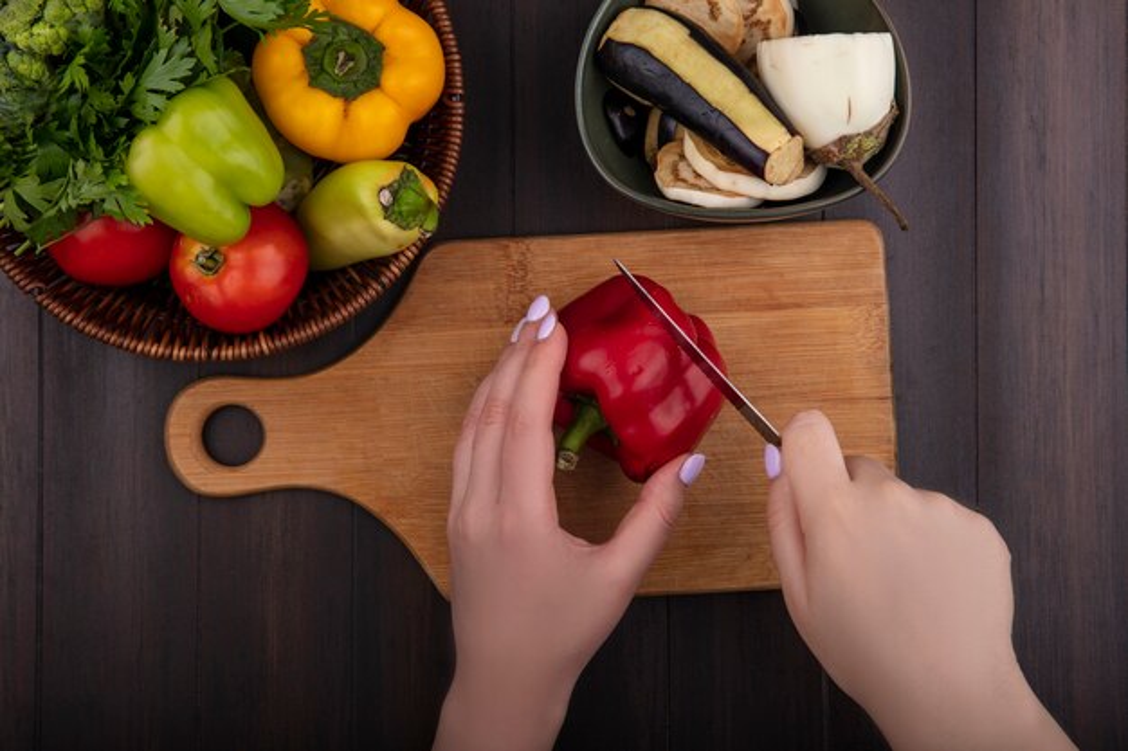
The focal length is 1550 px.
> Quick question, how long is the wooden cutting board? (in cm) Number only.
39.6
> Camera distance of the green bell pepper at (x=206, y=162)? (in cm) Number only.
70.2
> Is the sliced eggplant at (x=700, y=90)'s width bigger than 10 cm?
No.
